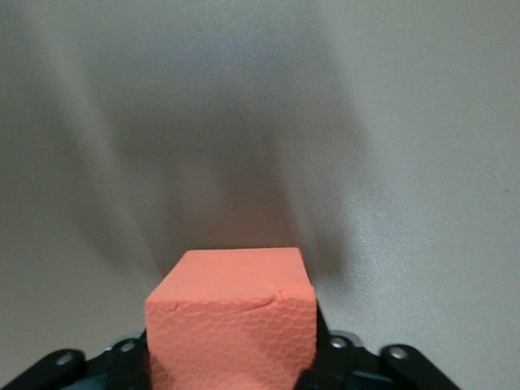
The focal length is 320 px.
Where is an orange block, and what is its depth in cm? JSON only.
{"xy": [231, 313], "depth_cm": 10.7}
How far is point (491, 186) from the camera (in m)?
0.153
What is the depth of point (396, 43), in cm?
15.0
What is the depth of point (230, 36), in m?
0.157
